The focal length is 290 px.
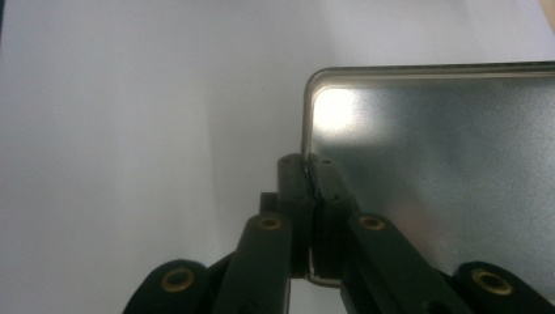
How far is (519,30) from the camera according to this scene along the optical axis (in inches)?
11.74

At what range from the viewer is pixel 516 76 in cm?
10.4

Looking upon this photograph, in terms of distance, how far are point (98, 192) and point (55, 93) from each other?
6.1 cm

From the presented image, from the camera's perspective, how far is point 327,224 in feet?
0.249

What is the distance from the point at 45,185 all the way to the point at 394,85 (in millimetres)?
170

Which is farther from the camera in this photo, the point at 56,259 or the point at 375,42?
the point at 375,42

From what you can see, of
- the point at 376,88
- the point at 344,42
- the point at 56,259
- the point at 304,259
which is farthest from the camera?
the point at 344,42

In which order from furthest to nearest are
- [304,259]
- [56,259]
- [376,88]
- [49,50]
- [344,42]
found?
[344,42] → [49,50] → [56,259] → [376,88] → [304,259]

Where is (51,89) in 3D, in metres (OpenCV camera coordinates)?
(-0.124, -0.037, 0.155)

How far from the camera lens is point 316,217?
0.264ft

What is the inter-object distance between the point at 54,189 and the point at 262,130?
0.382ft

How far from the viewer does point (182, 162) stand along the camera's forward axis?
16.4 cm

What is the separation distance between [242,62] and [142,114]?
0.243 ft

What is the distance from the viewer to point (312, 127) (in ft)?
0.368

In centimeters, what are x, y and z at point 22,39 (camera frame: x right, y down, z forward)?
(-14.2, -6.5, 15.8)

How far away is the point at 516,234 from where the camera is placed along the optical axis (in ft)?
0.424

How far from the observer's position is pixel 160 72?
0.575ft

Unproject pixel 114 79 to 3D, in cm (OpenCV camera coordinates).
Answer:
(-9.6, -4.6, 16.6)

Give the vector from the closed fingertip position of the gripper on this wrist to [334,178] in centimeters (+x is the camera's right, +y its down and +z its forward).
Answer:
(0.9, 0.0, -2.5)

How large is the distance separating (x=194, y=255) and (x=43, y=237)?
72 millimetres

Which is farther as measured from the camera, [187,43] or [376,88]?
[187,43]

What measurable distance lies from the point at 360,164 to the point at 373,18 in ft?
0.591

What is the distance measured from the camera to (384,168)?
0.117 m

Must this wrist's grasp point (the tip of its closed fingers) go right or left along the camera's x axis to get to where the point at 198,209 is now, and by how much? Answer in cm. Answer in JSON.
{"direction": "left", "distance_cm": 5.3}

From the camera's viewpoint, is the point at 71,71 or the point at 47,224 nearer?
the point at 47,224

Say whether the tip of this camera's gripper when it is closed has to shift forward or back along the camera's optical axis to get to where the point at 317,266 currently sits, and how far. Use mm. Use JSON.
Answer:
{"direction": "back", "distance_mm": 33}

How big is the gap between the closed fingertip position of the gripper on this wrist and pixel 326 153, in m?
0.014
